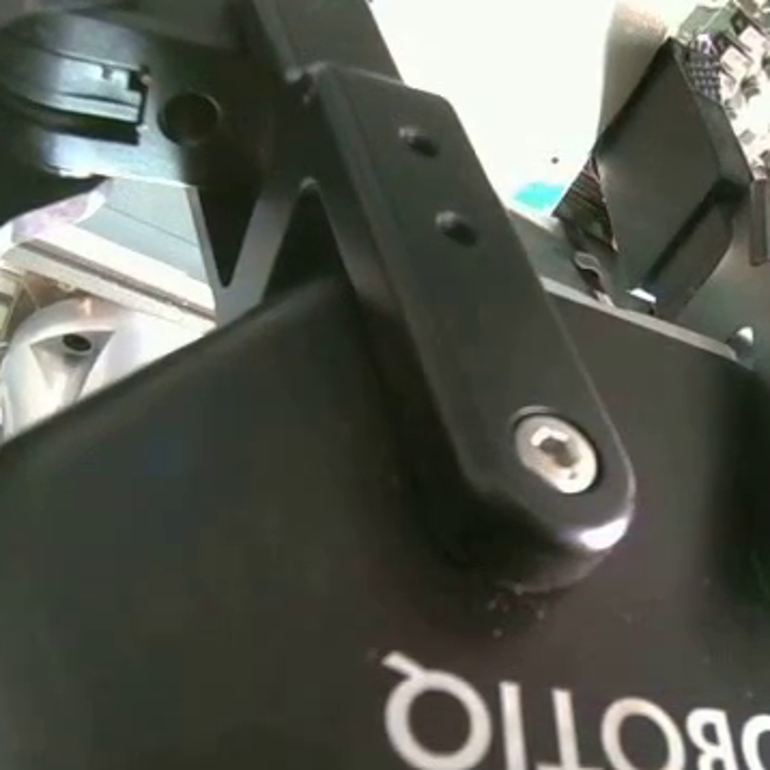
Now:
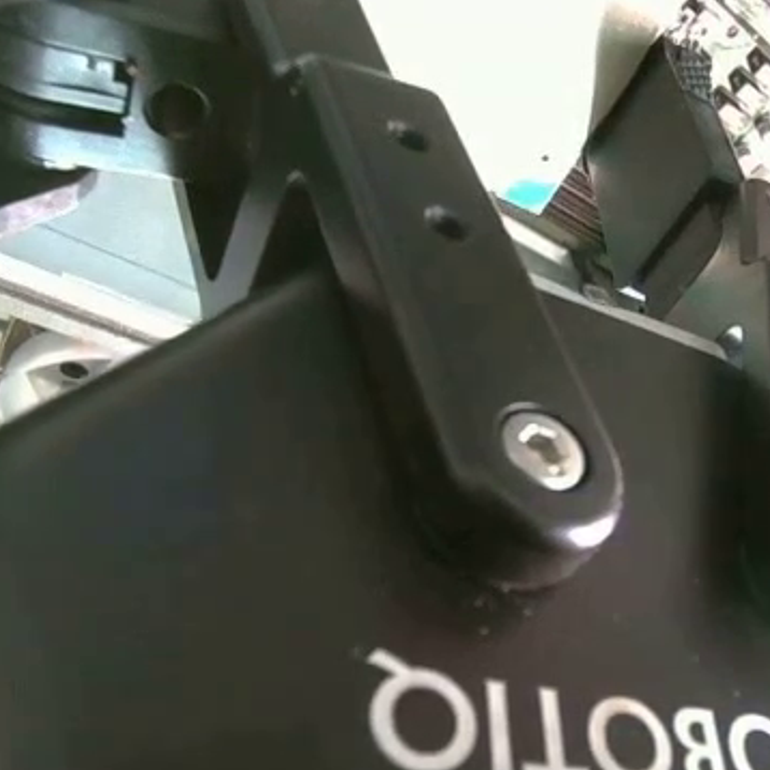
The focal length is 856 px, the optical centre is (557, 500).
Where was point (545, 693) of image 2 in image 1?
moved
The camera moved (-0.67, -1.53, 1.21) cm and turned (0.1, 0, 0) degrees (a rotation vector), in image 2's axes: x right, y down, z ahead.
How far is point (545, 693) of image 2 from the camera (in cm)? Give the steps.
Match in image 1: it moved, so can't triangulate
Depth by eye ≈ 6.7 cm
